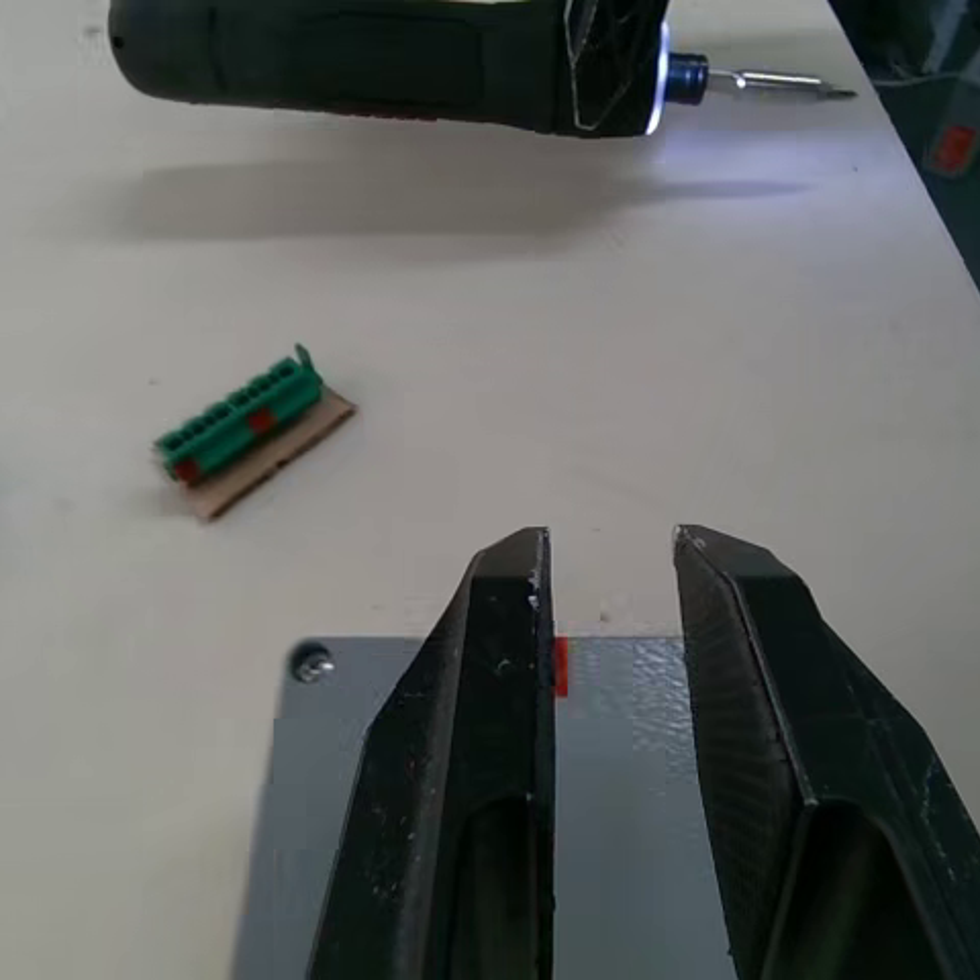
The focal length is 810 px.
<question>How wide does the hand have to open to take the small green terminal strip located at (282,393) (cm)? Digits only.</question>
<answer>1.4</answer>
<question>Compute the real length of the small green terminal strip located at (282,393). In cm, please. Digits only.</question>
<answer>4.6</answer>
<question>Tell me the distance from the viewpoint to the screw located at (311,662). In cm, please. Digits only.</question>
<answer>13.5</answer>
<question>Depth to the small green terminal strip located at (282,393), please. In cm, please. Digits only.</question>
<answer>21.5</answer>
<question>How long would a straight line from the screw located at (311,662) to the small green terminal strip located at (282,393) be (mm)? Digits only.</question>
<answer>101</answer>
